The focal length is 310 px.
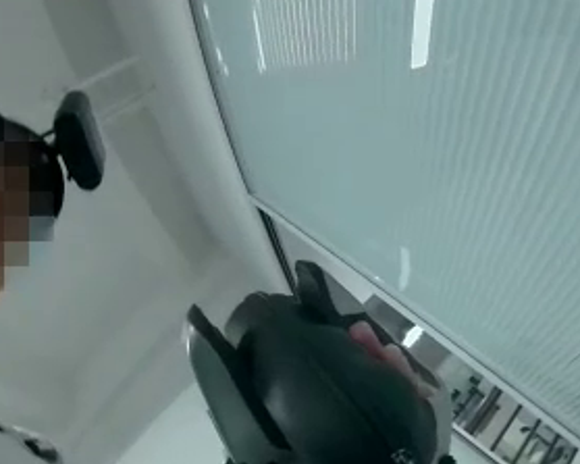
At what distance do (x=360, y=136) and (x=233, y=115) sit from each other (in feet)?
2.165

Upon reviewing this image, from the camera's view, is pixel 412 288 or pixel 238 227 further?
pixel 238 227

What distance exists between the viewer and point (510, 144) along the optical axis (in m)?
0.425

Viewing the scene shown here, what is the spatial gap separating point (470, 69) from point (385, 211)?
41.8 cm

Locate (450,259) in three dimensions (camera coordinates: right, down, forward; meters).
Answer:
(0.363, 0.048, 0.670)

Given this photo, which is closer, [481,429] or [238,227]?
[481,429]

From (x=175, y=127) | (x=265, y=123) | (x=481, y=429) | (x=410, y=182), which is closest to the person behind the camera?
(x=410, y=182)

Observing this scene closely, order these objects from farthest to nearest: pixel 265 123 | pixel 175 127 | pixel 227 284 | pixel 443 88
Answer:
pixel 227 284 → pixel 175 127 → pixel 265 123 → pixel 443 88

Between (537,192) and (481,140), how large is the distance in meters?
0.128

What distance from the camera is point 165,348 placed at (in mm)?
2444

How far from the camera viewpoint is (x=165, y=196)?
246.3 centimetres

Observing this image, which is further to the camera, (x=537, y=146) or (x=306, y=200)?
(x=306, y=200)

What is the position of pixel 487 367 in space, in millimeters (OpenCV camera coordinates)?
(557, 375, 722)

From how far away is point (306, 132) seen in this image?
2.997 ft

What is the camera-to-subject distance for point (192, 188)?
96.94 inches

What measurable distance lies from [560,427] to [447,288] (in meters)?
0.560

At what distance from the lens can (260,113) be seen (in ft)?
3.520

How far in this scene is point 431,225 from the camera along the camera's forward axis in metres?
0.678

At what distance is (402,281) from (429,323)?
6.29 inches

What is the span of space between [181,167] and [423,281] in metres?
1.970

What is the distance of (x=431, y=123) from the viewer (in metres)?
0.549

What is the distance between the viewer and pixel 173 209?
2.549m

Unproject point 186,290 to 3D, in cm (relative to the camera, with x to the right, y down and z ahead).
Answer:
(-89.2, 45.3, 280.0)
